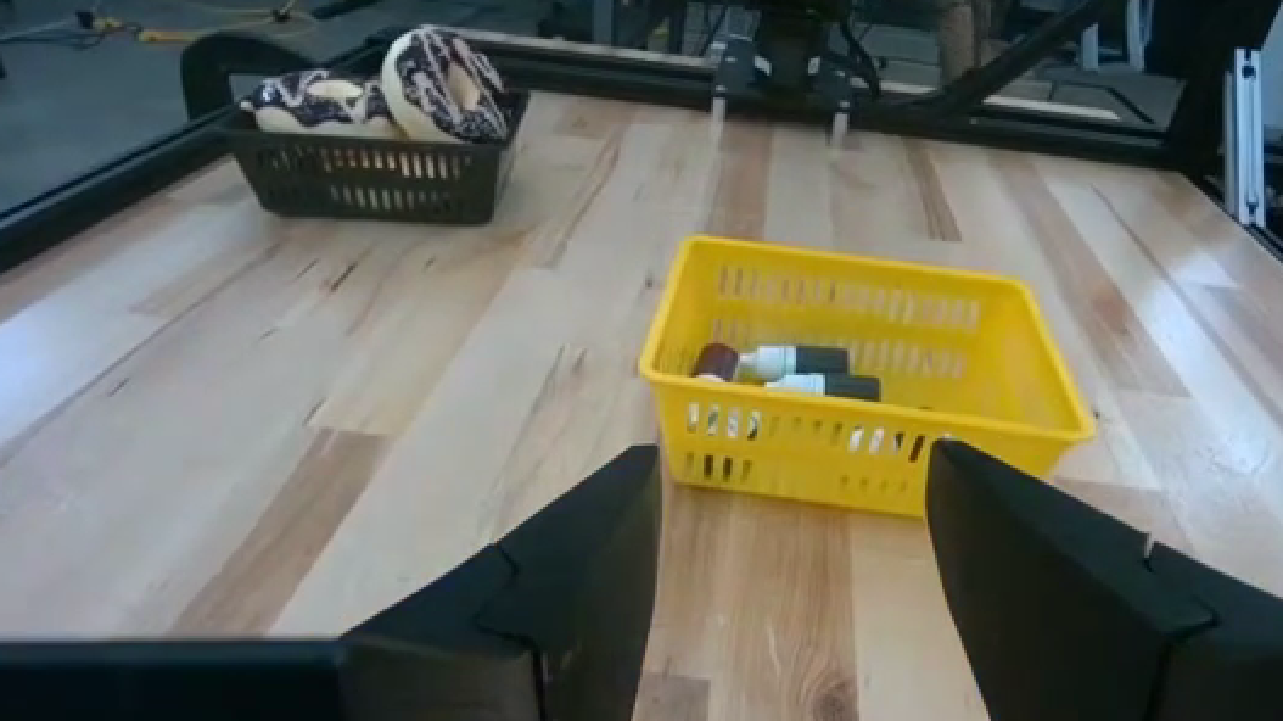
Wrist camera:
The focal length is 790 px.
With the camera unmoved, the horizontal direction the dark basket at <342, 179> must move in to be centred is right.
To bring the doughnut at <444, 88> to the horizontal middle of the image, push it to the right.
